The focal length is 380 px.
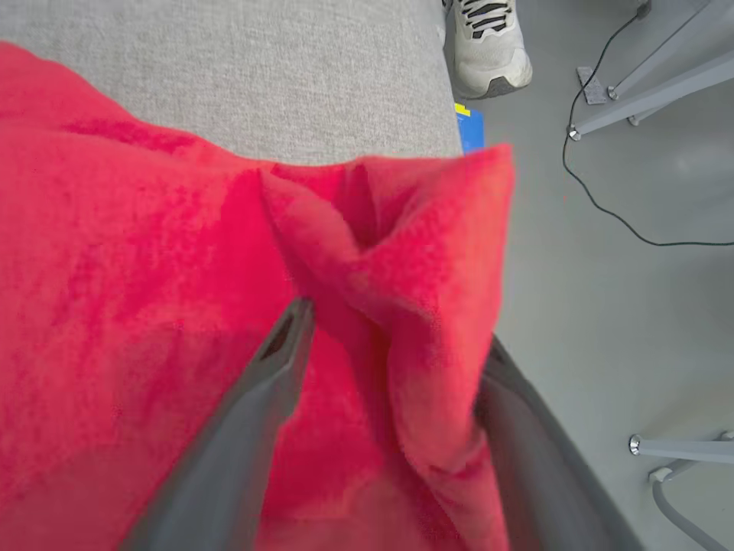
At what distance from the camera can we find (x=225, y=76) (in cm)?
17.2

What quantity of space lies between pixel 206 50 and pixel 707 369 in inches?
51.58

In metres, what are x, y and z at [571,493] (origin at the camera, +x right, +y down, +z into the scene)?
(0.032, 0.034, 0.058)

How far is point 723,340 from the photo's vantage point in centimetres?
99.0

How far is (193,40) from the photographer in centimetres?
16.8

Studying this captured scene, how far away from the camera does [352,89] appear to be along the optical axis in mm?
203

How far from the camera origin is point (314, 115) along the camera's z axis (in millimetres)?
190

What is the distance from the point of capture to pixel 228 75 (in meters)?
0.172

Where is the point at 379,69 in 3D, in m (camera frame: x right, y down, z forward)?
(0.007, -0.119, 0.216)

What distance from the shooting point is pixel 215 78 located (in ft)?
0.556

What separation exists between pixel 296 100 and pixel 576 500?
190 mm

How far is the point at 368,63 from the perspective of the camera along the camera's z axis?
0.213 meters

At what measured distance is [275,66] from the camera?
18.5cm

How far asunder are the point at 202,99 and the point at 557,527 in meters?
0.188

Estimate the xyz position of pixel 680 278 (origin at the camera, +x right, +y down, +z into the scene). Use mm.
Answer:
(836, 9, 988)
